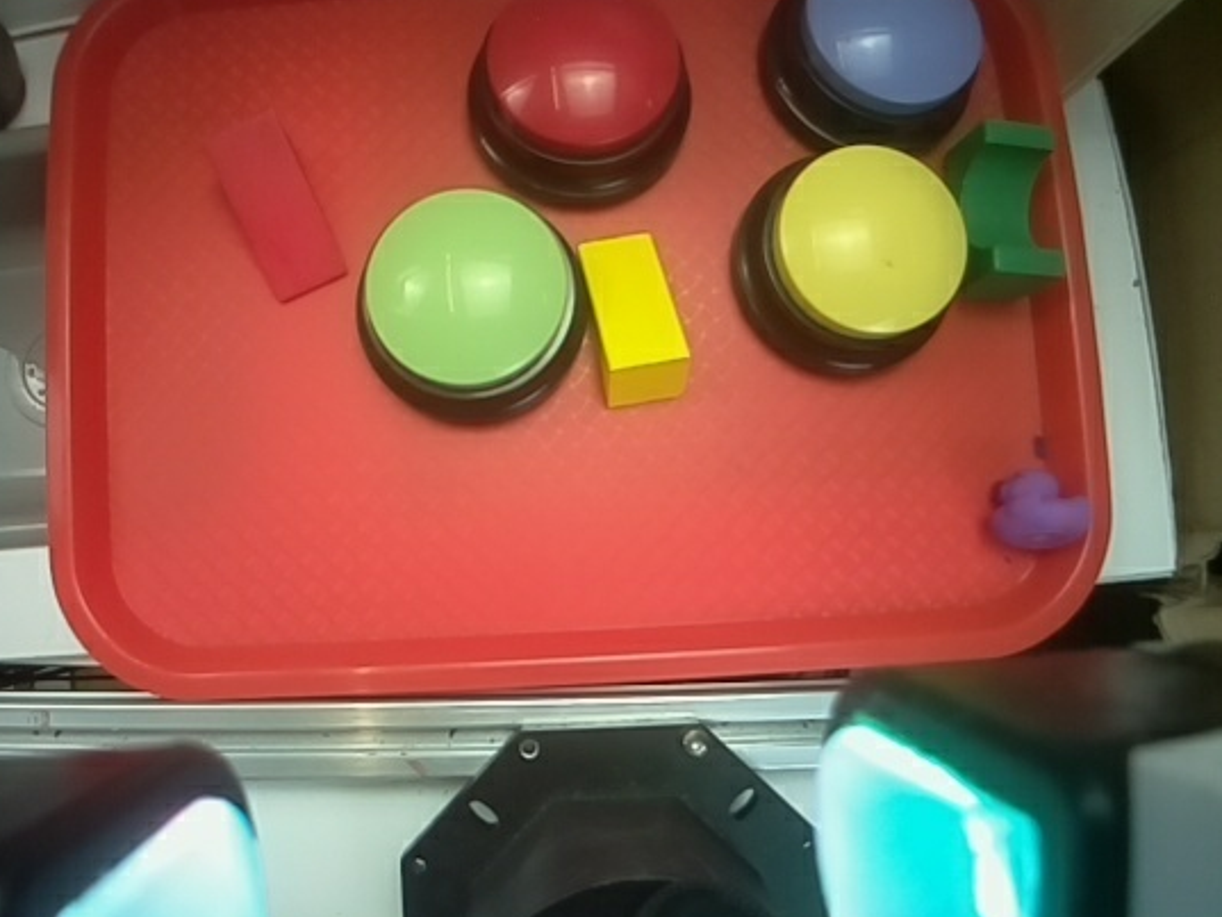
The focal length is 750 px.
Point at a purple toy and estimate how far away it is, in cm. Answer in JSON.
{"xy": [1031, 517], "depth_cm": 27.4}
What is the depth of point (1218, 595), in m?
0.292
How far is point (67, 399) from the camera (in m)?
0.275
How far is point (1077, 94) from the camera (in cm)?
30.8
